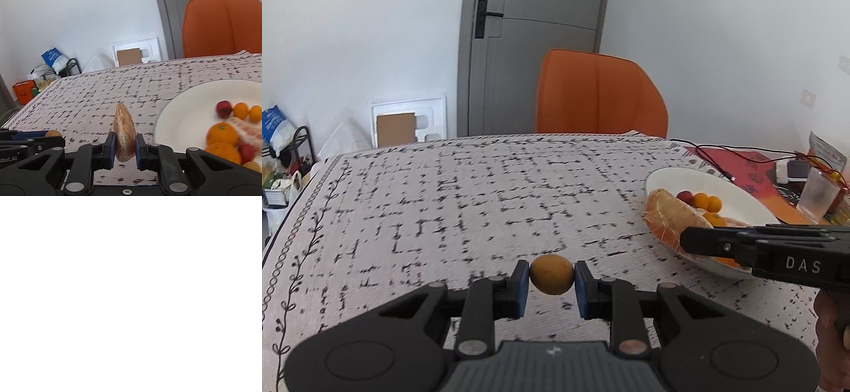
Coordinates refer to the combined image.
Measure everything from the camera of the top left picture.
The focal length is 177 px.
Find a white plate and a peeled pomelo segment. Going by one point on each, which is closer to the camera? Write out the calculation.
White plate: at (183, 108), depth: about 23.7 cm
Peeled pomelo segment: at (124, 135), depth: about 12.7 cm
Comparison: 12.7 < 23.7
Closer: peeled pomelo segment
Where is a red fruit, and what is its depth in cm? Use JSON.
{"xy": [224, 108], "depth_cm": 21.6}
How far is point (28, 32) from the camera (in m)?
1.883
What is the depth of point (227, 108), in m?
0.214
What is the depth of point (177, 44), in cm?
158.0
